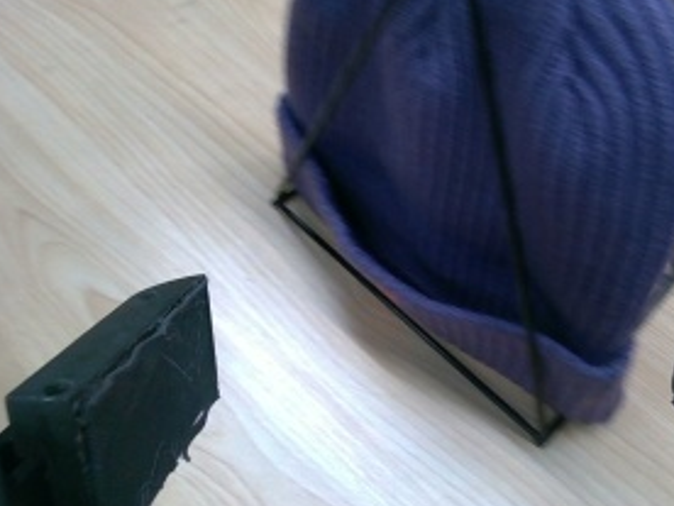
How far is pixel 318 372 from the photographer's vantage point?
0.818 feet

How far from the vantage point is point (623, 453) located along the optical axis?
22.1cm

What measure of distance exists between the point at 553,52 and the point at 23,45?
0.392 m

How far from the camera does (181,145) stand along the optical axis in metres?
0.342

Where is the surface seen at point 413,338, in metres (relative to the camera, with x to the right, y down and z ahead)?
(0.038, 0.042, 0.259)

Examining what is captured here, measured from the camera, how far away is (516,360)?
20.9 cm

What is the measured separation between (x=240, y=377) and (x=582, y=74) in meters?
0.188

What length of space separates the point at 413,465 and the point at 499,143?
139 mm

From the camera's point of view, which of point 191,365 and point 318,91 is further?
point 318,91

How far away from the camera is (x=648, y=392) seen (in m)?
0.238

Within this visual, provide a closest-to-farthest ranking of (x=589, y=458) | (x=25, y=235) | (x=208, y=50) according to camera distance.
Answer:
1. (x=589, y=458)
2. (x=25, y=235)
3. (x=208, y=50)

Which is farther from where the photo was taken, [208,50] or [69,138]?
[208,50]

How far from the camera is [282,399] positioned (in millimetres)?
242

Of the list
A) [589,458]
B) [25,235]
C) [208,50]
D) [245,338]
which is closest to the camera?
[589,458]

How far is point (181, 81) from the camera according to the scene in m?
0.381

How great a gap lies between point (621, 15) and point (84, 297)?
0.851 feet

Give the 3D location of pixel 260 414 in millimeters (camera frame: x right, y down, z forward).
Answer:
(-33, 71, 238)

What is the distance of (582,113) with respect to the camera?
14.7 centimetres

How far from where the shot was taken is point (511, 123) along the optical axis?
0.161 metres

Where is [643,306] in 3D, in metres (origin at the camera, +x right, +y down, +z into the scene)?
(0.105, 0.018, 0.170)

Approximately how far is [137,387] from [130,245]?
0.786ft

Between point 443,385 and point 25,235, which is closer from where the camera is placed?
point 443,385

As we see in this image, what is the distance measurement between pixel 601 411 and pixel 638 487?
4.2 cm
